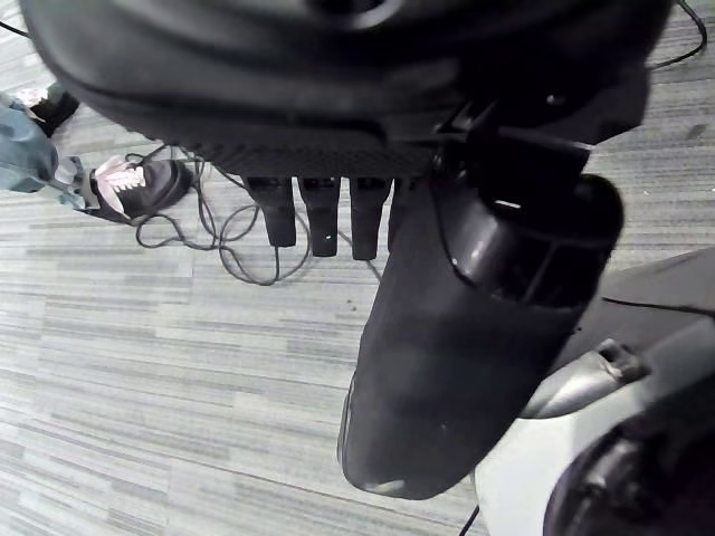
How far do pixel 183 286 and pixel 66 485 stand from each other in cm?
59.5

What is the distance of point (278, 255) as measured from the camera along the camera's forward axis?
0.680 metres

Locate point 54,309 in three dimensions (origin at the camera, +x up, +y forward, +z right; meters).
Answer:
(-0.060, 0.866, -0.831)

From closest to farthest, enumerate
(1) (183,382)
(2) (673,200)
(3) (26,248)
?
1. (2) (673,200)
2. (1) (183,382)
3. (3) (26,248)

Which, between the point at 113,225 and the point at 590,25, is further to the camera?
the point at 113,225

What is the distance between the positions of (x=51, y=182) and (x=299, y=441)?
0.695 meters

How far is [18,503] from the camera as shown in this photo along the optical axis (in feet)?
2.828

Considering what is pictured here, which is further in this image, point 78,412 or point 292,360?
point 78,412

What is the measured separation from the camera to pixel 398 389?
75mm

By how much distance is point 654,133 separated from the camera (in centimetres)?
56.5

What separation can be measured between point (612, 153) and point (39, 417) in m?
1.418

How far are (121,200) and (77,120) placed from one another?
15.06 inches

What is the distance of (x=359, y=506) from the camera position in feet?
1.997

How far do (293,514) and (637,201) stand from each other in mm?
825

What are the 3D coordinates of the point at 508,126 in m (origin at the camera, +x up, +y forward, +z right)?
(0.026, 0.056, 0.022)

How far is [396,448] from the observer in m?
0.094

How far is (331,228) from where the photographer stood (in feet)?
0.487

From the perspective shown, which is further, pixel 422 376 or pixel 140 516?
pixel 140 516

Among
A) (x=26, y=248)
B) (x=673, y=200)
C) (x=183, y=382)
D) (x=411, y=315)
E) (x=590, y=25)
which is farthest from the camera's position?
(x=26, y=248)

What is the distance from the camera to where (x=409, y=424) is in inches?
3.33

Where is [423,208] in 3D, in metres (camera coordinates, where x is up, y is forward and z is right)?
(0.014, 0.061, 0.009)

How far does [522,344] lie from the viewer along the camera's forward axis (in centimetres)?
6.0

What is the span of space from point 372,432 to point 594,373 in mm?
59
